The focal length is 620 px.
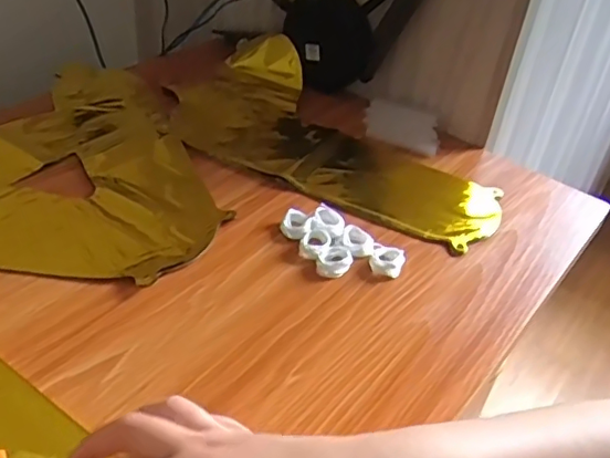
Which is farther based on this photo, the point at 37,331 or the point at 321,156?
the point at 321,156

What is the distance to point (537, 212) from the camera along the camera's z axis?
593 mm

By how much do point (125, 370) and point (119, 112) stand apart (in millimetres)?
346

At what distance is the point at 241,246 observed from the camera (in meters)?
0.519

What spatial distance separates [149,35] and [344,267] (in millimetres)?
635

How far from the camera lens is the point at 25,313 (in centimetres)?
44.3

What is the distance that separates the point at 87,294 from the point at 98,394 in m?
0.094

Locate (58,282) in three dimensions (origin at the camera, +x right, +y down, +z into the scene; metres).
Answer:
(-0.187, 0.041, 0.473)

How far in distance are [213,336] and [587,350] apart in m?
1.170

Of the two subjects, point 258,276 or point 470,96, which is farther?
point 470,96

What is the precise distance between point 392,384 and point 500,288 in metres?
0.148

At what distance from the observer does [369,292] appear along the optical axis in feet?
1.625

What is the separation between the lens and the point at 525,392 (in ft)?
4.703

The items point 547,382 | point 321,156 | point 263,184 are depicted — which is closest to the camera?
point 263,184

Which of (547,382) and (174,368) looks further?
(547,382)

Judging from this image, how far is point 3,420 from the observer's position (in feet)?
1.228

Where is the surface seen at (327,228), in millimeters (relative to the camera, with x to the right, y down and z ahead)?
(20, 0, 543)

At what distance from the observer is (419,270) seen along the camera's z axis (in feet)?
1.708

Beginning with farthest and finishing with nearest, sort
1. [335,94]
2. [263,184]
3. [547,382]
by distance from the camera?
[547,382]
[335,94]
[263,184]

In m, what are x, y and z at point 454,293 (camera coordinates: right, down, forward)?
(0.121, 0.052, 0.504)

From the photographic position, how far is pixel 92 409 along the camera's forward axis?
1.262 feet

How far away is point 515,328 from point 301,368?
170 mm

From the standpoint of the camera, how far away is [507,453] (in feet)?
0.990
